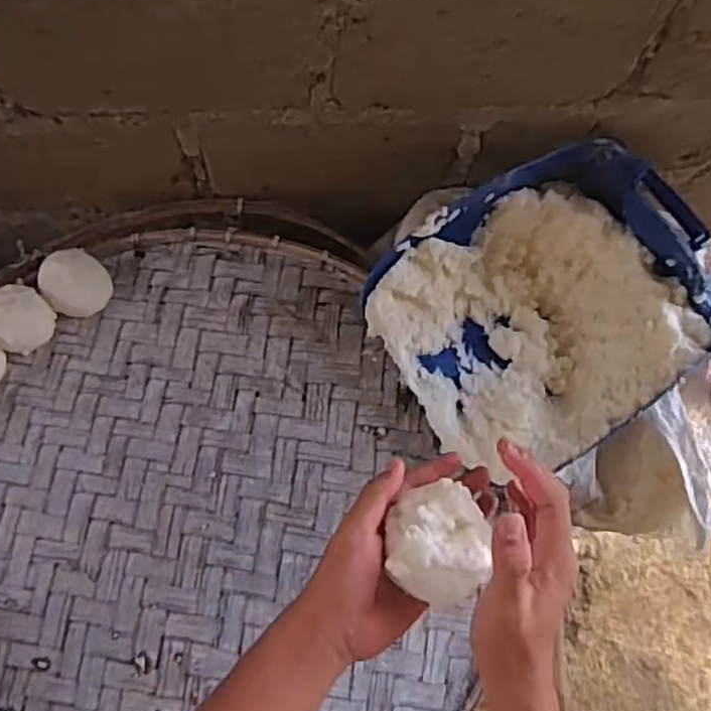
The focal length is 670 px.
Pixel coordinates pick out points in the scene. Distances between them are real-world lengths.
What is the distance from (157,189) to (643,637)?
1182mm

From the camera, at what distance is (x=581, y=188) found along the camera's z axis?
32.29 inches

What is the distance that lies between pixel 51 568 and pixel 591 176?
741 mm

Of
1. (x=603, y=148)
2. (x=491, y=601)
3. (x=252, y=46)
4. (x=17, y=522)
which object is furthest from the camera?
(x=603, y=148)

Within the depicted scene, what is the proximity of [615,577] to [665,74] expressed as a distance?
958 mm

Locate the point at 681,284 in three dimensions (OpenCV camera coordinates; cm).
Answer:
(34.1, -7.3, 74.4)

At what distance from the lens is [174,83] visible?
2.228 ft

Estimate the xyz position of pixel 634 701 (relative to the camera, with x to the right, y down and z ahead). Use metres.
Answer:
(0.516, 0.646, 1.267)

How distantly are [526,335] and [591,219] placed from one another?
151 millimetres

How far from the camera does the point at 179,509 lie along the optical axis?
715 mm

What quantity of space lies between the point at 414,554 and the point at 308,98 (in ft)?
1.590

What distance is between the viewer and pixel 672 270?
748 millimetres

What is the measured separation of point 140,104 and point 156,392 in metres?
0.315

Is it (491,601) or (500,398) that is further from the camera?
(500,398)

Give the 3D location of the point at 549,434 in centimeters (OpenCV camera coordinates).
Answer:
(19.9, 8.3, 71.2)

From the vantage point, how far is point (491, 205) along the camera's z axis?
0.801m

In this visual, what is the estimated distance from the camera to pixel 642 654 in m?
1.292

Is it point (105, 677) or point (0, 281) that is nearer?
point (105, 677)

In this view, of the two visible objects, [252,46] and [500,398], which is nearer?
[252,46]

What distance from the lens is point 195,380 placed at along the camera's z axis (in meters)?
0.785

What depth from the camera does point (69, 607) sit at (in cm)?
67.3

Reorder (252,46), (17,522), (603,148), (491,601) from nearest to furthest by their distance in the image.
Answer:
(491,601), (252,46), (17,522), (603,148)

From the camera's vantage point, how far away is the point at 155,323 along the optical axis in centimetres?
81.7
